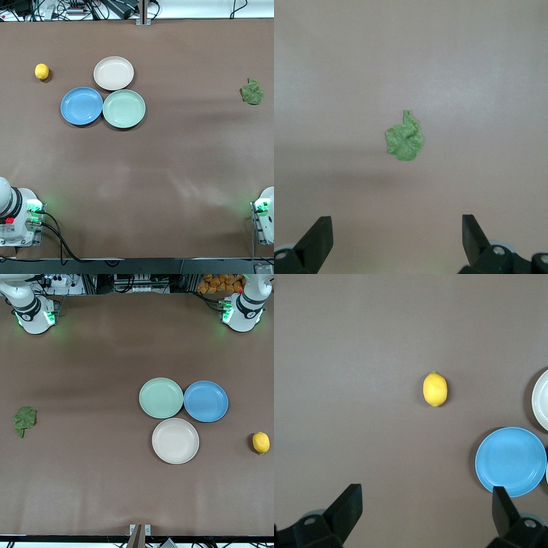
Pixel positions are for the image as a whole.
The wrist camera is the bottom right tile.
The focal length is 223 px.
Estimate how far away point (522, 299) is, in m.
0.60
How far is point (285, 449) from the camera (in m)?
0.64
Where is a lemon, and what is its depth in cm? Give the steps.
Location: (435, 389)
Edge pixels: (435, 372), (435, 406)
Size in pixels = 406 - 372 = 34 px
Real size ~ 9.0 cm
Distance from the camera = focal length * real size / size in pixels = 223 * 9.0 / 34 = 59.0 cm
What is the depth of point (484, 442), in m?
0.61
